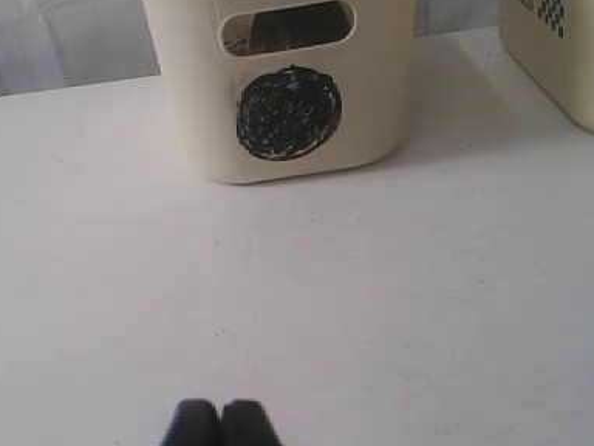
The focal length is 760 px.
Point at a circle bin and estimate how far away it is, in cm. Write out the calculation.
Pixel: (285, 61)
Opposite edges: (157, 48), (412, 48)
Apparent size = 412 - 157 = 255 px
True size ≈ 15.8 cm
Depth = focal length * true size / apparent size = 760 * 15.8 / 255 = 47.1 cm
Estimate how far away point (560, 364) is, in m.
0.34
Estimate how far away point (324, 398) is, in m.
0.34
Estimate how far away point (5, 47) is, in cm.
76.2
